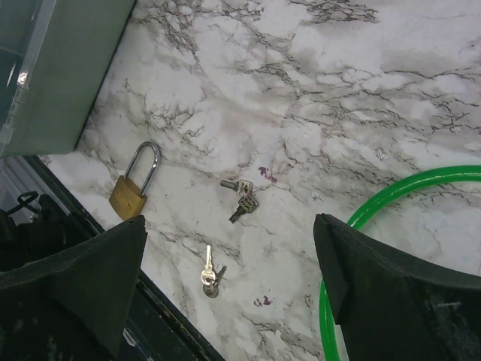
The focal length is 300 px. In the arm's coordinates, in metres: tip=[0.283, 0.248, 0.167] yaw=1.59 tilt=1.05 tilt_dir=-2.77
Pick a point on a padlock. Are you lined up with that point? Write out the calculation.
Padlock: pixel (128, 199)
Going straight down, the gripper lands at: (321, 213)
Error right in the image ≈ -0.262 m
Error up in the image ≈ 0.019 m
Image right, in the arm's axes = (cos(yaw), sin(yaw)) = (cos(1.59), sin(1.59)) = (-0.019, 1.000)
Image up, in the arm's axes = (-sin(yaw), cos(yaw)) = (-1.000, -0.019)
Move = error right × image right + error up × image up = -0.262 × (-0.019, 1.000) + 0.019 × (-1.000, -0.019) = (-0.014, -0.262) m
Target = tip + move = (0.283, 0.248) + (-0.014, -0.262) = (0.269, -0.014) m
Length of the move = √((-0.014)² + (-0.262)²) = 0.262 m
Lined up (within 0.02 m)? 0.262 ≥ 0.02, so no
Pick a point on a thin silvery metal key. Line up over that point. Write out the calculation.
Thin silvery metal key: pixel (243, 187)
Going straight down, the gripper lands at: (321, 213)
Error right in the image ≈ -0.085 m
Error up in the image ≈ 0.028 m
Image right, in the arm's axes = (cos(yaw), sin(yaw)) = (cos(1.59), sin(1.59)) = (-0.019, 1.000)
Image up, in the arm's axes = (-sin(yaw), cos(yaw)) = (-1.000, -0.019)
Move = error right × image right + error up × image up = -0.085 × (-0.019, 1.000) + 0.028 × (-1.000, -0.019) = (-0.026, -0.086) m
Target = tip + move = (0.283, 0.248) + (-0.026, -0.086) = (0.257, 0.162) m
Length of the move = √((-0.026)² + (-0.086)²) = 0.090 m
Lined up to begin with (within 0.02 m)? 0.090 ≥ 0.02, so no
